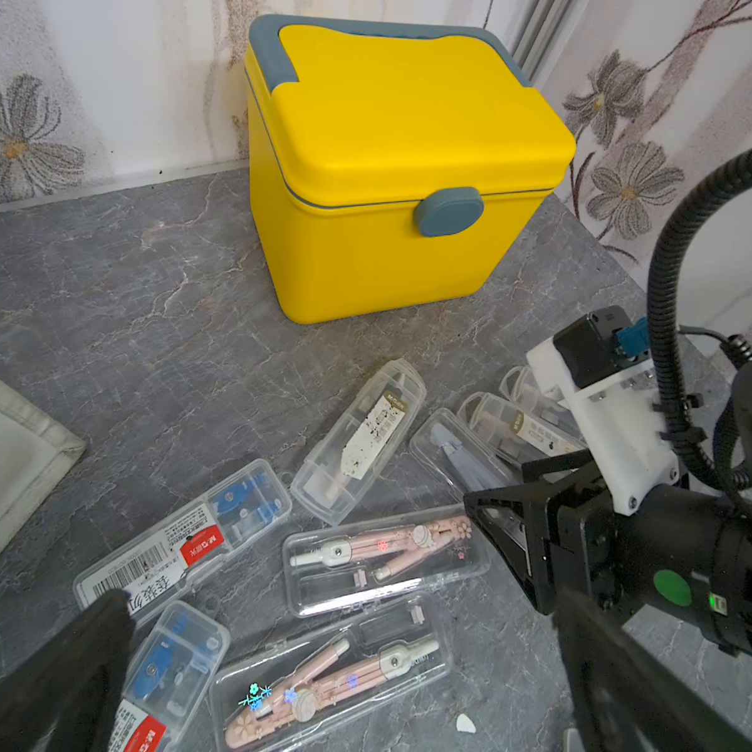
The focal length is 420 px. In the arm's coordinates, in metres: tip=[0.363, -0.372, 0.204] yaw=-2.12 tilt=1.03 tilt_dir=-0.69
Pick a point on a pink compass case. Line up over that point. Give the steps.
Pink compass case: at (330, 677)
Where the gripper would land: (273, 631)
Offset right in the picture ≈ 0.034 m
Offset up in the picture ≈ -0.021 m
Picture right, in the arm's axes = (cos(yaw), sin(yaw)) = (cos(-2.12), sin(-2.12)) = (-0.522, -0.853)
Picture up, in the arm's axes = (-sin(yaw), cos(yaw)) = (0.853, -0.522)
Move = offset right × picture right + offset up × picture up = 0.034 × (-0.522, -0.853) + (-0.021) × (0.853, -0.522) = (-0.036, -0.018) m
Goal = tip + move = (0.363, -0.372) + (-0.036, -0.018) = (0.327, -0.390) m
Distance to move = √((-0.036)² + (-0.018)²) = 0.040 m
Lined up before the move (within 0.02 m)? 0.040 ≥ 0.02, so no
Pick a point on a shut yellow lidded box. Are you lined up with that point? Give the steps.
Shut yellow lidded box: at (395, 182)
Where the gripper would land: (273, 631)
Offset right in the picture ≈ 0.043 m
Offset up in the picture ≈ 0.213 m
Picture right, in the arm's axes = (cos(yaw), sin(yaw)) = (cos(-2.12), sin(-2.12)) = (-0.522, -0.853)
Picture up, in the arm's axes = (-sin(yaw), cos(yaw)) = (0.853, -0.522)
Move = offset right × picture right + offset up × picture up = 0.043 × (-0.522, -0.853) + 0.213 × (0.853, -0.522) = (0.159, -0.148) m
Goal = tip + move = (0.363, -0.372) + (0.159, -0.148) = (0.522, -0.520) m
Distance to move = √(0.159² + (-0.148)²) = 0.217 m
Lined up (within 0.02 m)? 0.217 ≥ 0.02, so no
